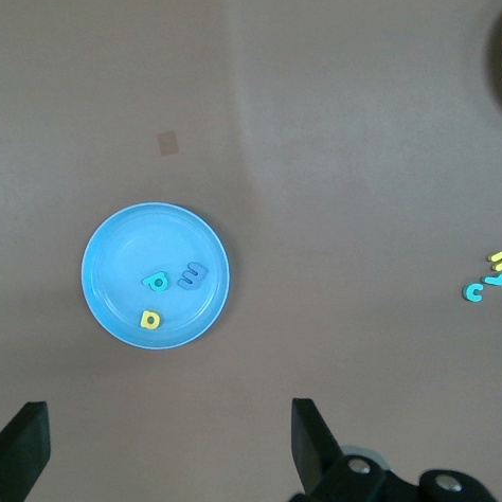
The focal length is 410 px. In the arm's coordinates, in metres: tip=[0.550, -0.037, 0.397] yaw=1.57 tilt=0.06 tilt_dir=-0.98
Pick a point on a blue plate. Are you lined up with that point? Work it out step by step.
Blue plate: at (110, 248)
Going straight down, the gripper lands at: (205, 262)
Offset right in the picture ≈ -0.128 m
Offset up in the picture ≈ 0.023 m
Picture right, in the arm's axes = (cos(yaw), sin(yaw)) = (cos(1.57), sin(1.57)) = (0.001, 1.000)
Picture up, in the arm's axes = (-sin(yaw), cos(yaw)) = (-1.000, 0.001)
Move = offset right · picture right + offset up · picture up = -0.128 · (0.001, 1.000) + 0.023 · (-1.000, 0.001) = (-0.023, -0.128) m
Goal = tip + move = (0.550, -0.037) + (-0.023, -0.128) = (0.527, -0.165) m
Length of the move = √((-0.023)² + (-0.128)²) = 0.130 m
Lined up (within 0.02 m)? 0.130 ≥ 0.02, so no
